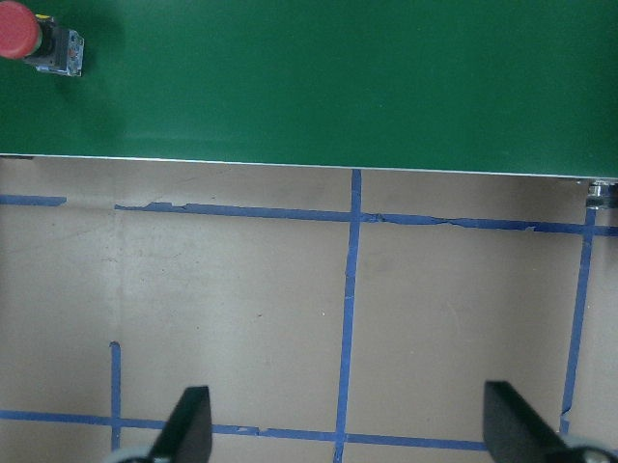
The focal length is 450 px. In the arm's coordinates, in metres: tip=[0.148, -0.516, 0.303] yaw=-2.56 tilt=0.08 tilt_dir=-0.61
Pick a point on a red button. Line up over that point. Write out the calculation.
Red button: at (20, 31)
Spot straight below the gripper: (332, 276)
Gap right in the image ≈ -0.215 m
Gap up in the image ≈ 0.195 m
Image right, in the arm's axes = (cos(yaw), sin(yaw)) = (cos(-2.56), sin(-2.56)) = (-0.836, -0.549)
Image up, in the arm's axes = (-sin(yaw), cos(yaw)) = (0.549, -0.836)
Move = gap right × image right + gap up × image up = -0.215 × (-0.836, -0.549) + 0.195 × (0.549, -0.836) = (0.287, -0.045) m
New position = tip + move = (0.148, -0.516) + (0.287, -0.045) = (0.435, -0.561) m
Distance to move = √(0.287² + (-0.045)²) = 0.291 m
Lined up to begin with (within 0.02 m)? 0.291 ≥ 0.02, so no
